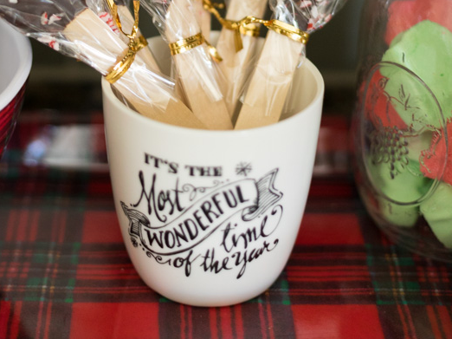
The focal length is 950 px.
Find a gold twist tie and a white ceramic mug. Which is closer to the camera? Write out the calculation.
Gold twist tie: pixel (248, 21), depth: about 40.7 cm
White ceramic mug: pixel (211, 195), depth: about 36.7 cm
Depths: 36.7 < 40.7
Closer: white ceramic mug
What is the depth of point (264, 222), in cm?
37.8
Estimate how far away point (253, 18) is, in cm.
40.6
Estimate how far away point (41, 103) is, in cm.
52.4
